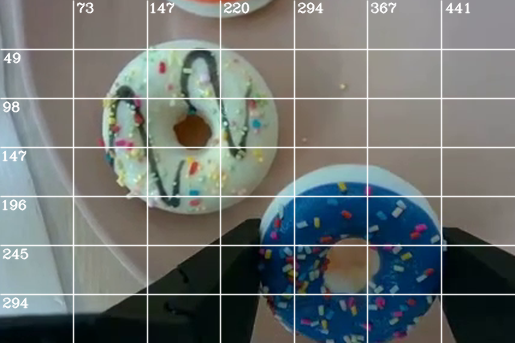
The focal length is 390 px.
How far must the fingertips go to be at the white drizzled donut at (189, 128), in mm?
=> The white drizzled donut at (189, 128) is 55 mm away.
